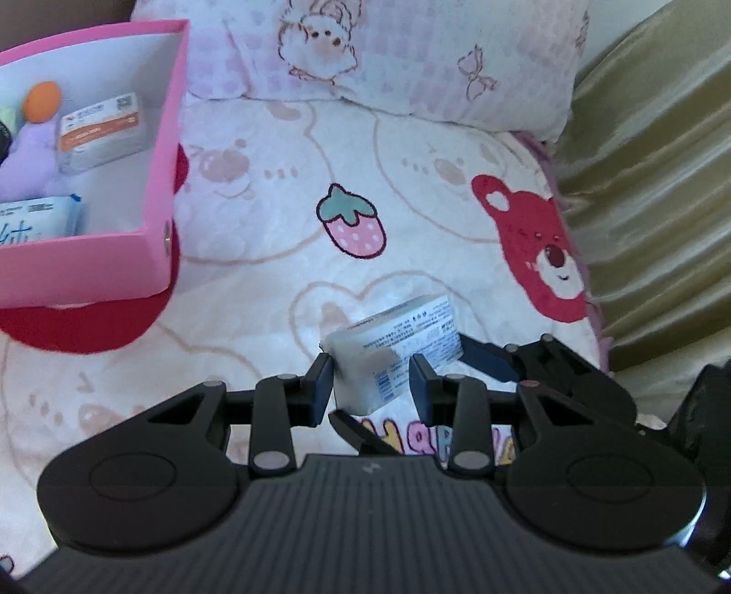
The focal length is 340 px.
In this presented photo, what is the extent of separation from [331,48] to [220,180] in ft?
0.58

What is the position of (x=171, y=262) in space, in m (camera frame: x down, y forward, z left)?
(-0.017, 0.241, 0.158)

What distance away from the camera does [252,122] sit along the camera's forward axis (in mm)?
309

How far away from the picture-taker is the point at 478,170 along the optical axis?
0.43 meters

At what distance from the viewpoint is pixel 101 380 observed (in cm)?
18.6

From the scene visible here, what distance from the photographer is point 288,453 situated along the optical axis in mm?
64

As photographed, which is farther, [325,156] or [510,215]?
[510,215]

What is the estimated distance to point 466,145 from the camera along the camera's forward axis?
1.427ft

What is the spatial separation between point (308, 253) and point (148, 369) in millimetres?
165

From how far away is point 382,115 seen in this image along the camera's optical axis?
0.38 meters

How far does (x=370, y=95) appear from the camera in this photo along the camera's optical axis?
35.7cm

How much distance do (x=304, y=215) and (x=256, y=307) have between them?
97mm

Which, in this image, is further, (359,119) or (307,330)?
(359,119)

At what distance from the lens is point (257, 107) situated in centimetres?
31.7

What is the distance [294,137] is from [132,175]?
16.6 centimetres

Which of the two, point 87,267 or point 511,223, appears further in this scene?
point 511,223

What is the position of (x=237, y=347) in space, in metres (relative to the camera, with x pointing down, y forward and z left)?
(0.048, 0.242, 0.099)

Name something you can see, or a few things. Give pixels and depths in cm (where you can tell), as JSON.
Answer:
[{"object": "open pink box", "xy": [160, 183]}, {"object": "pink checked pillow", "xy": [411, 60], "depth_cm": 33.7}, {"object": "blue-edged wipes pack", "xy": [41, 222]}, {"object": "white tissue packet", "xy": [393, 350], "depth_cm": 16.3}, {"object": "purple plush toy", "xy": [28, 160]}, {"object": "blanket", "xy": [274, 256], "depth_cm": 28.0}]
